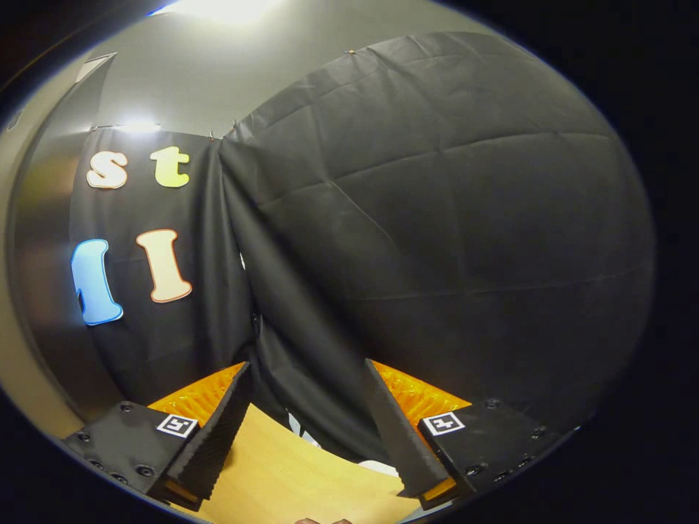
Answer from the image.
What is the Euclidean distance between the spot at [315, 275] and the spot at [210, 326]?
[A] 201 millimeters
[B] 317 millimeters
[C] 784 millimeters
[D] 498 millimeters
D
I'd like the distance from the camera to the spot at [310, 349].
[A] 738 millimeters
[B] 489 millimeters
A
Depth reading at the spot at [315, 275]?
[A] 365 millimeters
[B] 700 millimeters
B
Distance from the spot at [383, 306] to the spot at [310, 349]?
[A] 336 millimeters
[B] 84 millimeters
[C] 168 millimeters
A
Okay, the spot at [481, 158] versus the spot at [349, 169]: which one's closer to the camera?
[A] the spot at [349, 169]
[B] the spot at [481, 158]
B
